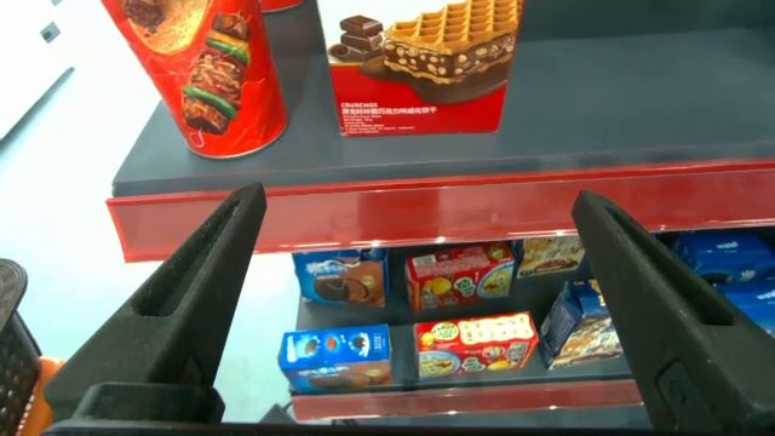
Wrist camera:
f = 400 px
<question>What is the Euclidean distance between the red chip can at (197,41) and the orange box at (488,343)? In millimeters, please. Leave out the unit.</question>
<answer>424</answer>
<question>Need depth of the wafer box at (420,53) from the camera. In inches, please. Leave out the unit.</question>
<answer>7.4</answer>
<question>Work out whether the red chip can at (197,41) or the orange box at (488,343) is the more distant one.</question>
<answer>orange box</answer>
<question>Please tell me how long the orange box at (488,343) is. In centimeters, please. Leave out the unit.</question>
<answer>14.4</answer>
